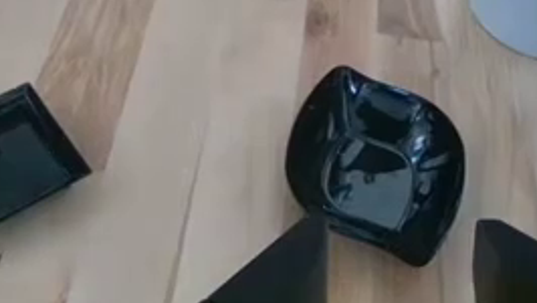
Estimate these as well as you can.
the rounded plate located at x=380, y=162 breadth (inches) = 3.4
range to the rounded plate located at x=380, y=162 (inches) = 12.5
